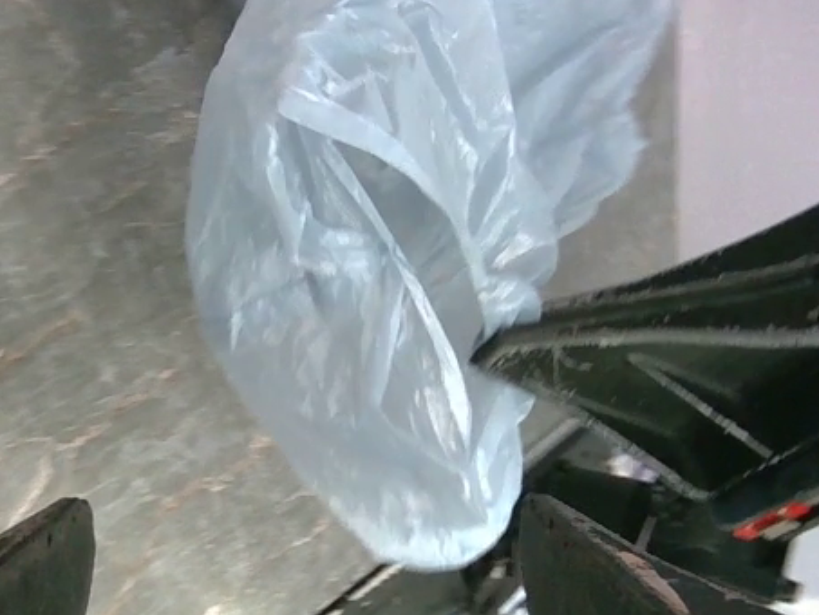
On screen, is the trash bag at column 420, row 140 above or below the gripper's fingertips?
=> above
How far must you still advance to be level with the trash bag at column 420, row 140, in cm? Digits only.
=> 7.4
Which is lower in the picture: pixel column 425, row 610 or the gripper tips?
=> pixel column 425, row 610
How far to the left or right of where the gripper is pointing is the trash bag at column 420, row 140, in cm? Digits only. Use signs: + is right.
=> 2.6
